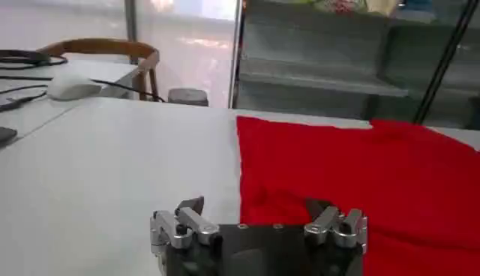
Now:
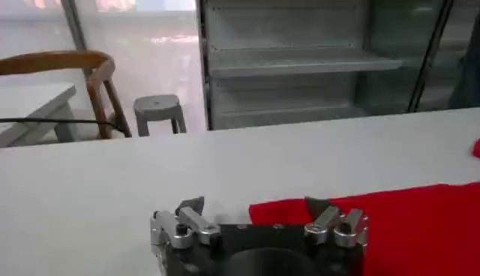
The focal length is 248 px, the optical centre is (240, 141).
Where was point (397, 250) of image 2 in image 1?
[339, 177]
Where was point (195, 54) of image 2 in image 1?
[225, 58]
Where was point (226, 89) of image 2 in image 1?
[249, 93]
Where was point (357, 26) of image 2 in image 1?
[375, 55]
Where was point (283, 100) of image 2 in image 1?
[298, 110]
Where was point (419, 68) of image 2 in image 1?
[422, 100]
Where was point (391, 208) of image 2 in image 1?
[344, 162]
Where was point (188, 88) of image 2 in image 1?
[216, 87]
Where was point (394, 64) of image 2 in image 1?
[401, 93]
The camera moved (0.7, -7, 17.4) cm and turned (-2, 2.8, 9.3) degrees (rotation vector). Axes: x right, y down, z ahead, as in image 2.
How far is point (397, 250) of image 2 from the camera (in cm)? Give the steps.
Match in image 1: (339, 177)
Lens distortion: small
With the camera's turn undone = (339, 177) rotated by (2, -2.8, -9.3) degrees = (329, 153)
Disparity in y = 153 - 250 = -97 px
Pixels from centre = 153 - 141 = 12 px
Depth = (focal length × move down - pixels from centre × move ahead) / disparity = (248 × (-7) - 12 × 17.4) / (-97) = (-1736 - 208.8) / (-97) = -1944.8 / (-97) = 20.0 cm
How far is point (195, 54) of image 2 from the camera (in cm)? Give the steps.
Match in image 1: (225, 58)
Lens distortion: small
With the camera's turn undone = (225, 58) rotated by (2, -2.8, -9.3) degrees = (198, 52)
Disparity in x = 198 - 195 = 3 px, too small to triangulate
Depth by eye ≈ 153.6 cm
